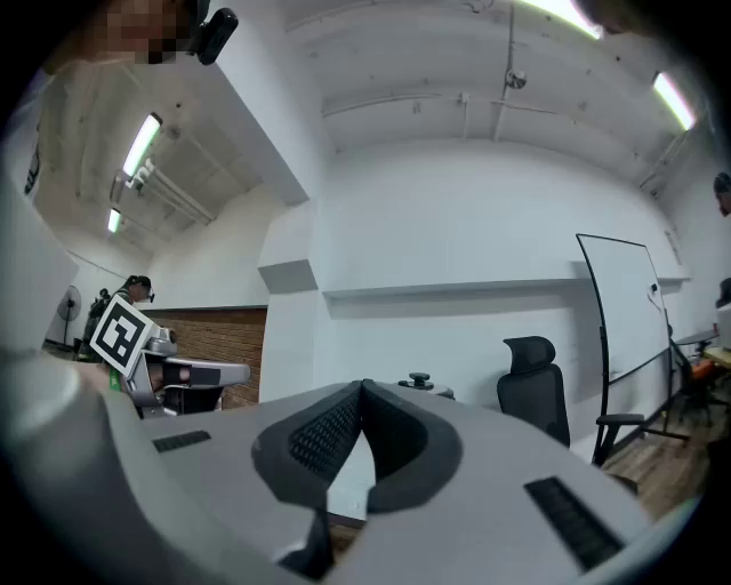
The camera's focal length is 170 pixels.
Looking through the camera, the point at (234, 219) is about 174 cm away.
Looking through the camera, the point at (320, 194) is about 114 cm away.
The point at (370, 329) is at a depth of 105 cm.
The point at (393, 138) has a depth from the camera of 140 cm.
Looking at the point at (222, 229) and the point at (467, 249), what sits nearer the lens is the point at (467, 249).
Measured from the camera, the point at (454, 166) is 112 cm away.
